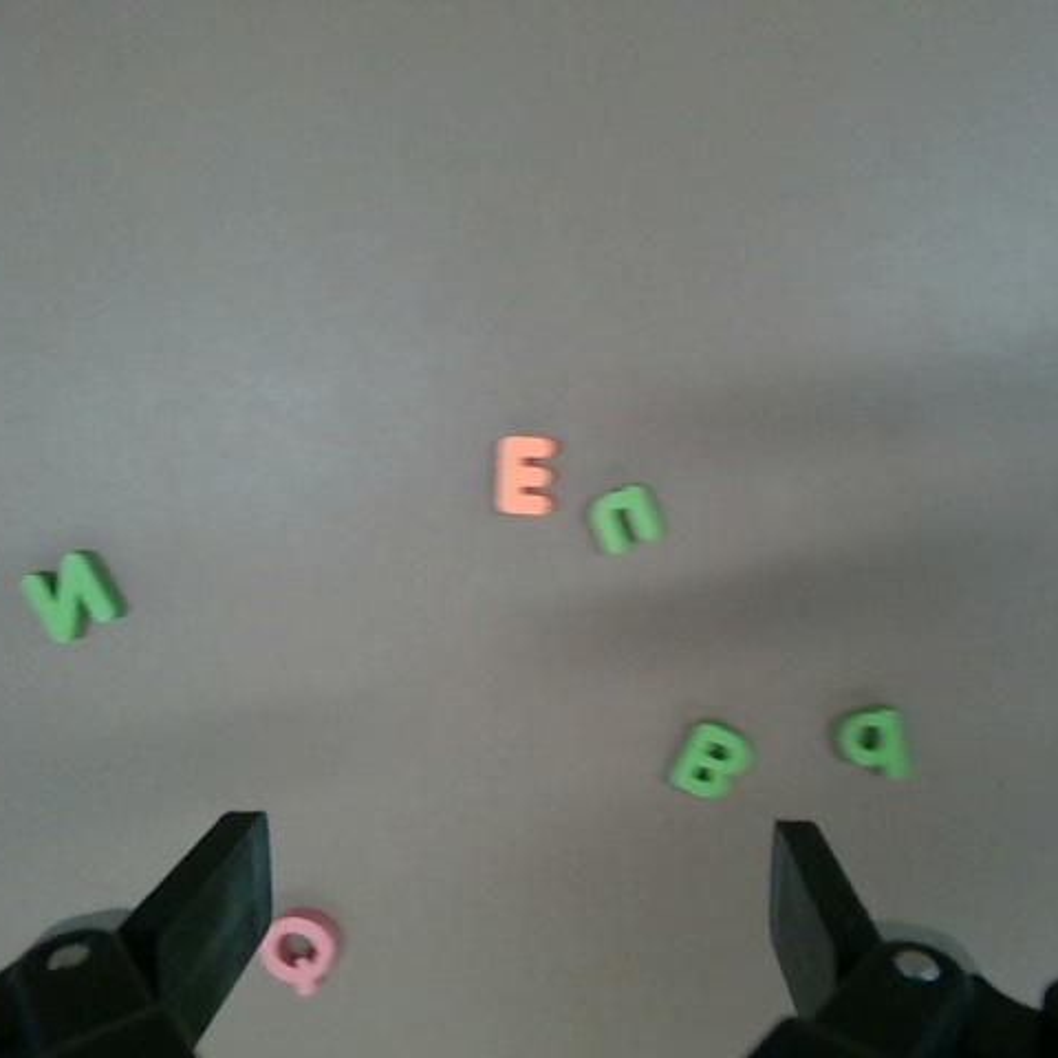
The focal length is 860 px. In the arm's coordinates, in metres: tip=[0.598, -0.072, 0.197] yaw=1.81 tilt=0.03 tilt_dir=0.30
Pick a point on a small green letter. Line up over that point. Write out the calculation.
Small green letter: pixel (713, 754)
Spot straight below the gripper: (550, 628)
Error right in the image ≈ 0.068 m
Error up in the image ≈ -0.057 m
Image right, in the arm's axes = (cos(yaw), sin(yaw)) = (cos(1.81), sin(1.81)) = (-0.237, 0.972)
Image up, in the arm's axes = (-sin(yaw), cos(yaw)) = (-0.972, -0.237)
Move = error right · image right + error up · image up = 0.068 · (-0.237, 0.972) + (-0.057) · (-0.972, -0.237) = (0.039, 0.080) m
New position = tip + move = (0.598, -0.072) + (0.039, 0.080) = (0.637, 0.008) m
Distance to move = √(0.039² + 0.080²) = 0.089 m
Lined up before moving (within 0.02 m)? 0.089 ≥ 0.02, so no
